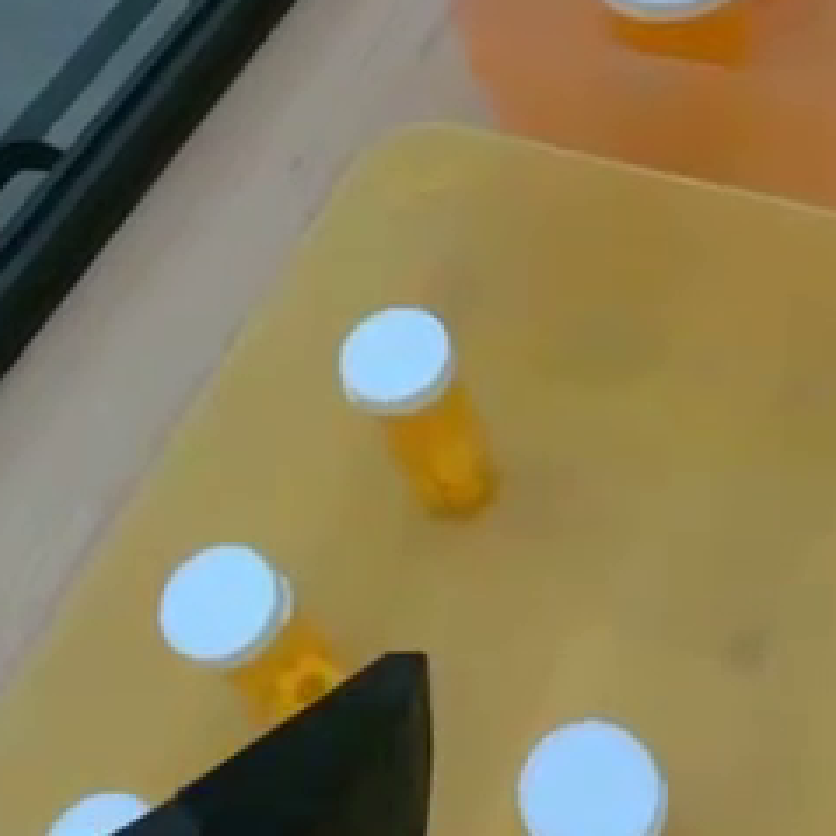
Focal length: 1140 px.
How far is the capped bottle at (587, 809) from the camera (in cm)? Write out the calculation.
True span ~ 2.7 cm
Edges: (519, 809), (666, 809)
Span in the image = 666 - 519 = 147 px
Distance from the camera = focal length * true span / span in the image = 1140 * 2.7 / 147 = 20.9 cm
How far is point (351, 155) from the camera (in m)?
0.381
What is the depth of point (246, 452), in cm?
32.9
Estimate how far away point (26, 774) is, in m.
0.292
